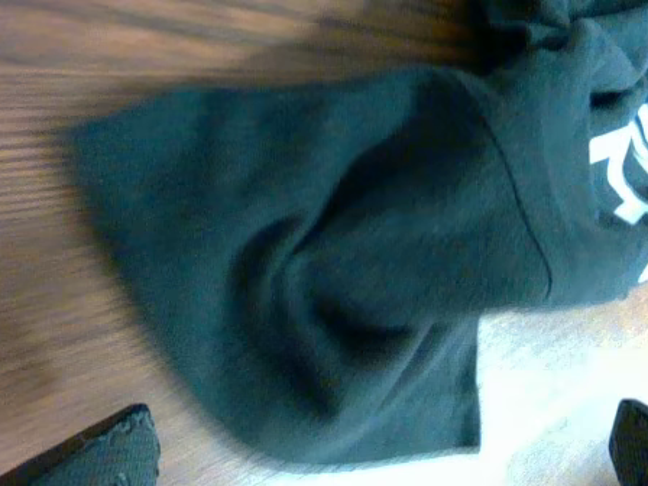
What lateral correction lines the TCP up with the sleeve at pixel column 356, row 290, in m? Left 0.01 meters.
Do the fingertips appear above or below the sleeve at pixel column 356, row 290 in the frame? Below.
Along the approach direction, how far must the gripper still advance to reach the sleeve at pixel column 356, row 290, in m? 0.05 meters.
